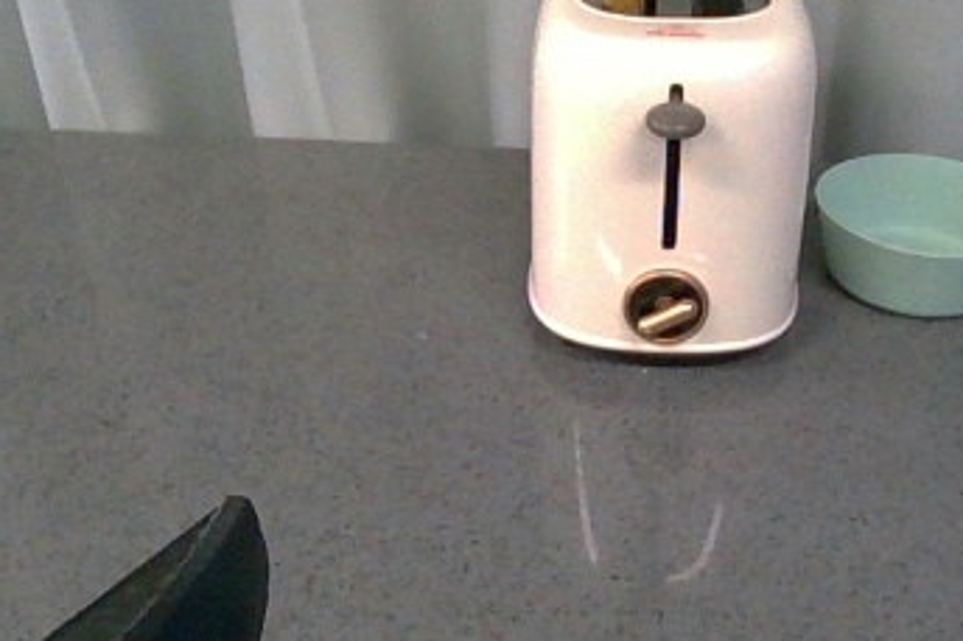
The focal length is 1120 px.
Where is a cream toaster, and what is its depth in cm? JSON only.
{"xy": [673, 113], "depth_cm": 45.9}
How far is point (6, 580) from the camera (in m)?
0.43
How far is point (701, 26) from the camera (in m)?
0.49
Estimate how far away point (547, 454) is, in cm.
49.6
